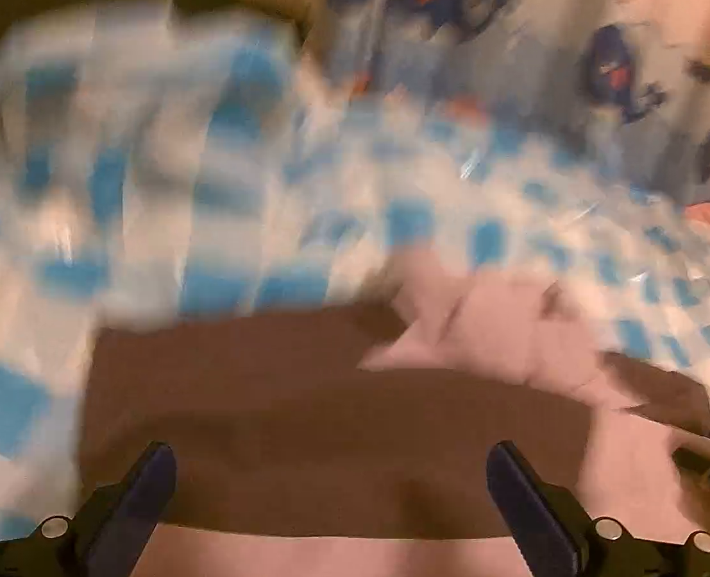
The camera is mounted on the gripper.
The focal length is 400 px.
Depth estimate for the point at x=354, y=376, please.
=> The point at x=354, y=376 sits about 0.222 m away.
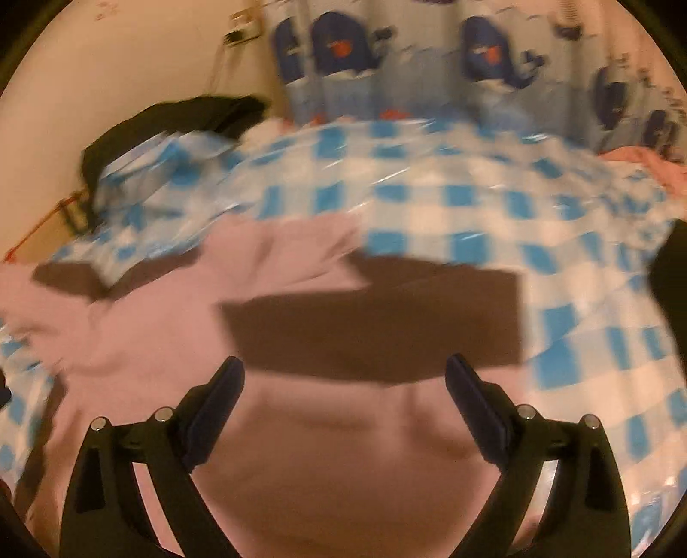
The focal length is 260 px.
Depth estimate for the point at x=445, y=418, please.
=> The point at x=445, y=418 sits about 0.159 m away.
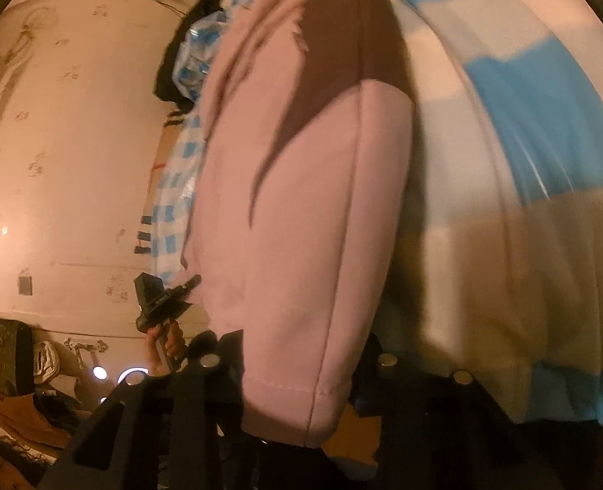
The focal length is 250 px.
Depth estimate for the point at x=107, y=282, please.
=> The point at x=107, y=282 sits about 0.872 m away.
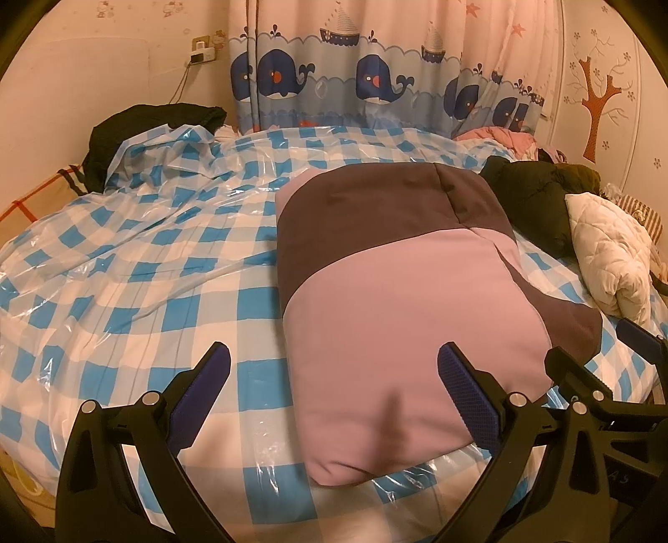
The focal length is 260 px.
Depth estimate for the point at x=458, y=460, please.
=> The point at x=458, y=460 sits about 0.172 m away.
